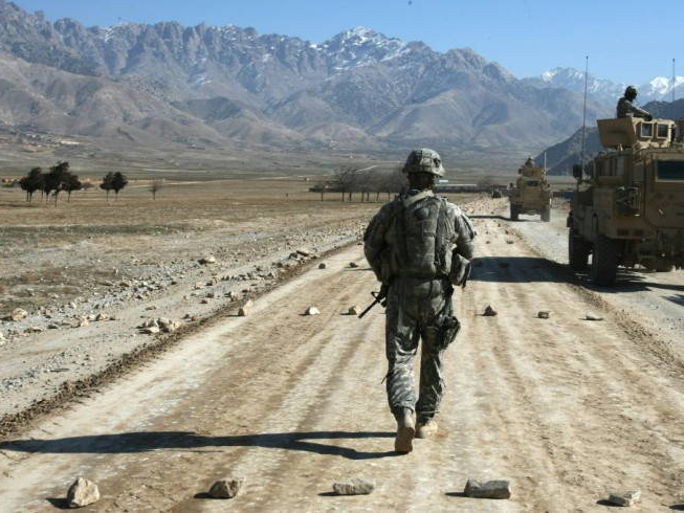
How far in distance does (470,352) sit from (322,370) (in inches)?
85.1

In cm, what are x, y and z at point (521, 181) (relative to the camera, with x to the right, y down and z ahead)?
(944, -395, 4830)

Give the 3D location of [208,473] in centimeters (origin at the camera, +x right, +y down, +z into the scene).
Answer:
(-99, 162, 687)

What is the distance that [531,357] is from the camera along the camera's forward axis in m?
11.2

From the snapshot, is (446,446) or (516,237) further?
(516,237)

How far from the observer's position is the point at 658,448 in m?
7.51

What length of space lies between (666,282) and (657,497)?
52.3 feet

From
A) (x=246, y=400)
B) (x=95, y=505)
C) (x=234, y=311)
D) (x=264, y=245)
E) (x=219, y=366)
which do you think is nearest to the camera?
(x=95, y=505)

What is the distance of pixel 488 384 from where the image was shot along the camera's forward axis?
9.71 meters

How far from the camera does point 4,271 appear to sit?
2442 centimetres

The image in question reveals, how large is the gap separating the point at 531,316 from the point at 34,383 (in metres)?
7.78

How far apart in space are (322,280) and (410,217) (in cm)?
1279

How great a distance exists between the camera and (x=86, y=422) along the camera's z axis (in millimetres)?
8357

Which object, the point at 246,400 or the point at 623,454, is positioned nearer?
the point at 623,454

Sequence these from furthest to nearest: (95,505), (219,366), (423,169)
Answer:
(219,366) > (423,169) > (95,505)

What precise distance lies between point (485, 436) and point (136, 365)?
186 inches

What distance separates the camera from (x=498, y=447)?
747 centimetres

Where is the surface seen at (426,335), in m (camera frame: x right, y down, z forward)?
(0.69, 0.65, 7.50)

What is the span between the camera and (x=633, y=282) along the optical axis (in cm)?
2098

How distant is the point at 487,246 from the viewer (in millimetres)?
29821

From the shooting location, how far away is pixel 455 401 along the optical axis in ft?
29.4

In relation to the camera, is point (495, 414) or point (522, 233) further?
point (522, 233)

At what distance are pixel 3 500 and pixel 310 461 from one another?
2221mm
